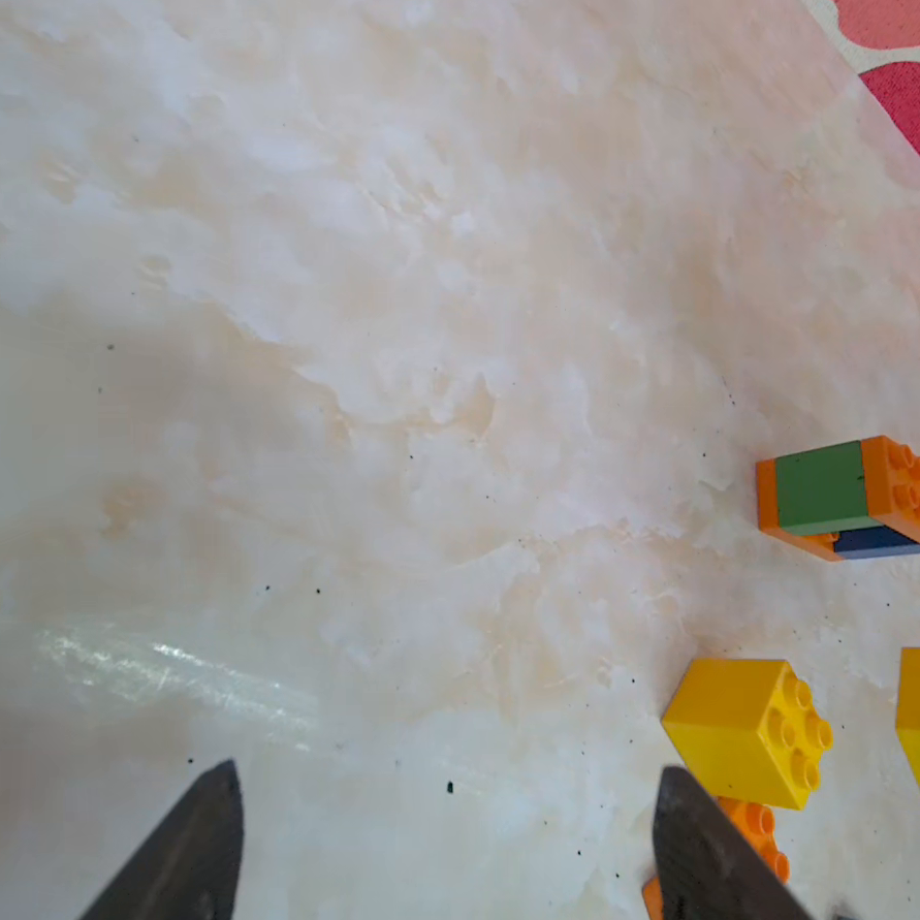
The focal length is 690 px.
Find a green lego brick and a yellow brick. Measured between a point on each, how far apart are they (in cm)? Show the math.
Green lego brick: at (823, 478), depth: about 30.3 cm
Yellow brick: at (747, 728), depth: about 22.6 cm
Difference in the image plane: about 9.6 cm
Depth difference = 30.3 - 22.6 = 7.7 cm
Straight-line distance = sqrt(difference in the image plane^2 + depth difference^2) = sqrt(9.6^2 + 7.7^2) = 12.3 cm
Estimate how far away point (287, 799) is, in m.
0.17
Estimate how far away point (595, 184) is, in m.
0.31
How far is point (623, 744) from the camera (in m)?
0.24
